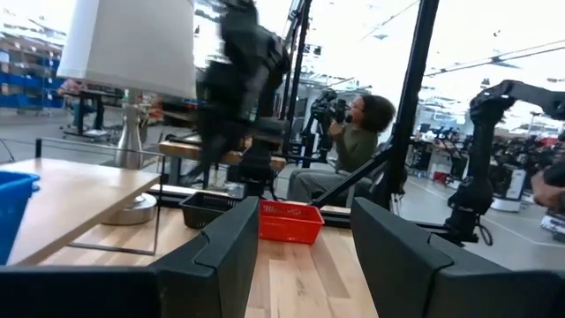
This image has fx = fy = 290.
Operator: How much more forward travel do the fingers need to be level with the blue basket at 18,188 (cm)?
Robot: Approx. 8.2 centimetres
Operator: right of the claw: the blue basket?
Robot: No
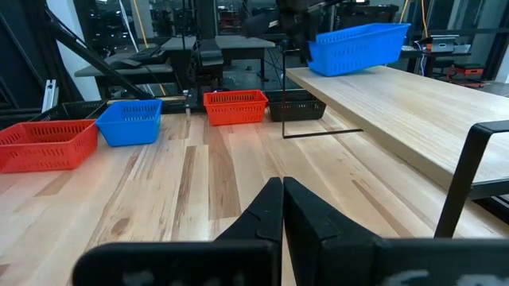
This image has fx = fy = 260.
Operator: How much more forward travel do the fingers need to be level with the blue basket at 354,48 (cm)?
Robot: Approx. 34.8 centimetres
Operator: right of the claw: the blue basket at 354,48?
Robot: Yes
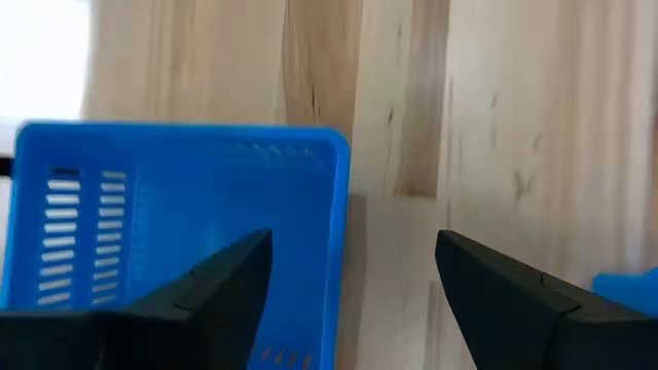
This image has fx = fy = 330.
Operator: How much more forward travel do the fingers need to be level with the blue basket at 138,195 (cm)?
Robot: Approx. 9.1 centimetres
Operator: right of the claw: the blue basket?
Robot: No
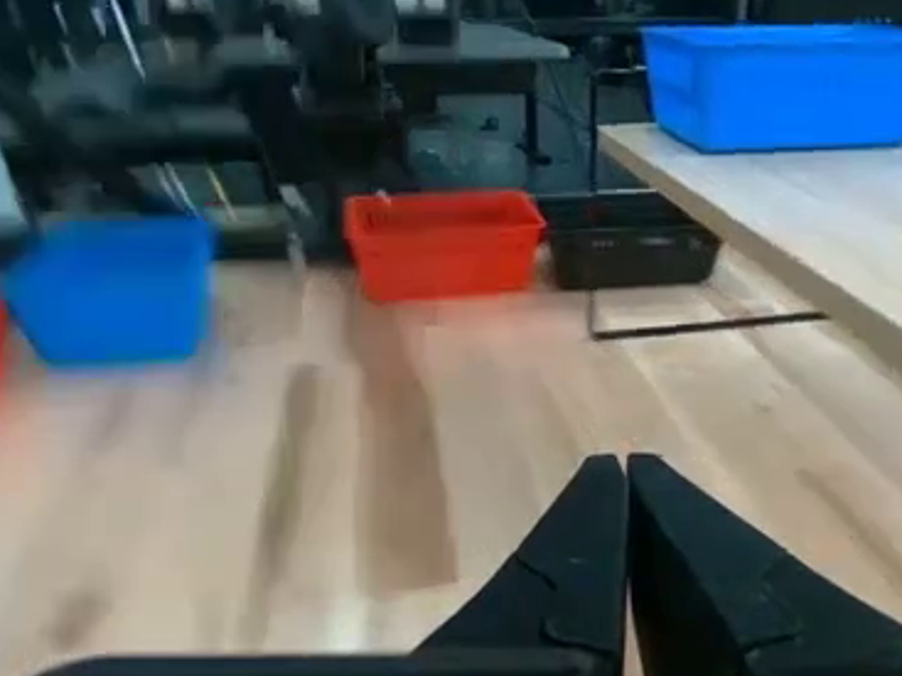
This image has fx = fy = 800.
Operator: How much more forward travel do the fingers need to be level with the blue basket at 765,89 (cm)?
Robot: Approx. 35.0 centimetres
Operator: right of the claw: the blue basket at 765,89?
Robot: Yes
